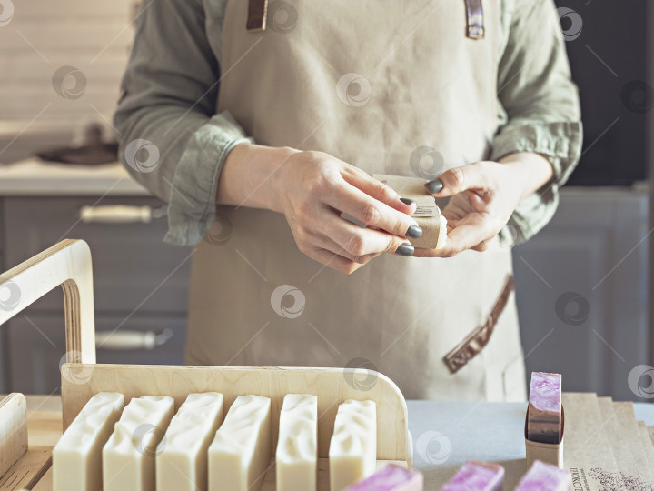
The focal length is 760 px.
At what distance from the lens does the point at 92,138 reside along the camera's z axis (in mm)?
1939

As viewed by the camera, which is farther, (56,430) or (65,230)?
(65,230)

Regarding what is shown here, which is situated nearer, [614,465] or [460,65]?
[614,465]

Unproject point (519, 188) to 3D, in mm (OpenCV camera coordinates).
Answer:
(220, -65, 866)

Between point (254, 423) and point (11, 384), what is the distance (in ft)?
4.53

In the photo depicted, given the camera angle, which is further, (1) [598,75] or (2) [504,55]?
(1) [598,75]

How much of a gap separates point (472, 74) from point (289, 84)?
0.22 m

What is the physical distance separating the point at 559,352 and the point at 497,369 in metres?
0.79

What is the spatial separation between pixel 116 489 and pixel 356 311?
15.8 inches

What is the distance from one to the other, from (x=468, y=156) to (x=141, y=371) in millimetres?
484

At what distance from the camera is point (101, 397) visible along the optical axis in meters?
0.61

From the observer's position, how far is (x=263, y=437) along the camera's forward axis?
1.93ft

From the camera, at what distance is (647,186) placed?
1600mm

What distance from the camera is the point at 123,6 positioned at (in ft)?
6.68

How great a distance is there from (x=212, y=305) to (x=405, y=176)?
29 centimetres

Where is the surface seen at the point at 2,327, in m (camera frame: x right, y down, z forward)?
(-0.74, 0.19, 1.74)

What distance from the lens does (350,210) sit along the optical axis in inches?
27.4

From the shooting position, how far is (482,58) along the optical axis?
3.02 feet

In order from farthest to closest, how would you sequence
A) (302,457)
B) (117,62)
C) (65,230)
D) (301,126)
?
(117,62), (65,230), (301,126), (302,457)

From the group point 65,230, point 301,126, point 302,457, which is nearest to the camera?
point 302,457

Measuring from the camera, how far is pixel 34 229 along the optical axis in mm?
1688

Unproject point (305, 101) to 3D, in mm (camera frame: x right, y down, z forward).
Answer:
(-25, -167, 881)

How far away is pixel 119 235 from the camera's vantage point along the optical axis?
1.69 metres
